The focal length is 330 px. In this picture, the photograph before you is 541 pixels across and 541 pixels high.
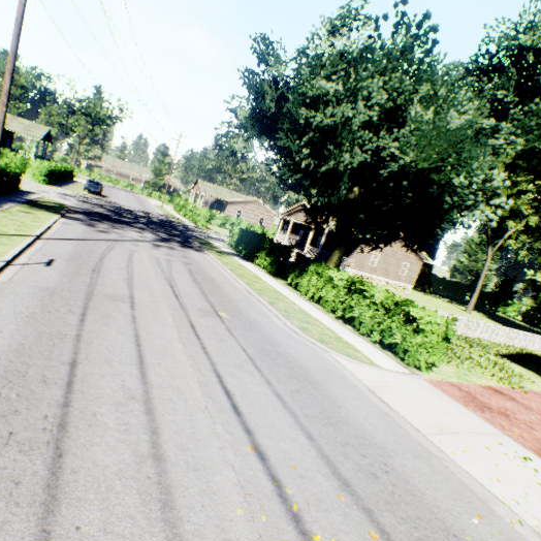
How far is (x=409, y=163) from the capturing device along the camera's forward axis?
45.0ft

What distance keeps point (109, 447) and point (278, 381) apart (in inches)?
159

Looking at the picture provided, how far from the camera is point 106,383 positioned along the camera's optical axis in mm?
5358

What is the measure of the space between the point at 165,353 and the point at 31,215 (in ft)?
45.0

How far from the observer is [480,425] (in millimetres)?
8854

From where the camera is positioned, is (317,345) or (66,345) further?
(317,345)

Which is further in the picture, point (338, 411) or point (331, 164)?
point (331, 164)

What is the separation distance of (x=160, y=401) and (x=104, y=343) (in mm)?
2070

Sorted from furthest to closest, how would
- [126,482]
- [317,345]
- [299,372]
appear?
[317,345] > [299,372] > [126,482]

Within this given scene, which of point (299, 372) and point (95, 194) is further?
point (95, 194)

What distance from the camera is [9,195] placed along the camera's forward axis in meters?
19.2

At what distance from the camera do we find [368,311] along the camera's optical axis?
13.8 meters

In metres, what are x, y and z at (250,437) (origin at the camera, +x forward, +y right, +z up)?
(5.30, -0.34, -2.69)

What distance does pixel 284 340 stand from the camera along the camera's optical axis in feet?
33.9

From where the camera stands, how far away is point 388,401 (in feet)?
27.7

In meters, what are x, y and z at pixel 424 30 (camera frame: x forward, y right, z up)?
(12.55, 5.66, 8.85)

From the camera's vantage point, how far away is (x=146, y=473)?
397cm

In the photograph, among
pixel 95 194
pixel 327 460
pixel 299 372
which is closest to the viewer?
pixel 327 460

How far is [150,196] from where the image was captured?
74.4 metres

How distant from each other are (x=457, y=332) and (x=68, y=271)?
22.6 meters

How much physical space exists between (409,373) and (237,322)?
579cm

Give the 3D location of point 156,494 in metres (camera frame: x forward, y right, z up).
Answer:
(3.75, -1.33, -2.59)

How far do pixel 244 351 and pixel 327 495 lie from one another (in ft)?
13.8
